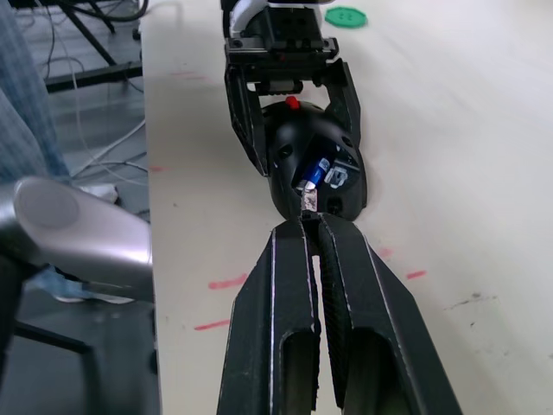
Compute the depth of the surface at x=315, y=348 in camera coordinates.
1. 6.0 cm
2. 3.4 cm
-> 1
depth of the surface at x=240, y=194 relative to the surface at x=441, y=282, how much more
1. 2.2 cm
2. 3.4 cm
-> 2
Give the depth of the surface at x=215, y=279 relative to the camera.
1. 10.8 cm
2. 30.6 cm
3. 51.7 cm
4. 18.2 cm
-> 4
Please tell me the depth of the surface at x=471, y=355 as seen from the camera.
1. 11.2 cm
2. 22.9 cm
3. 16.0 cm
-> 3
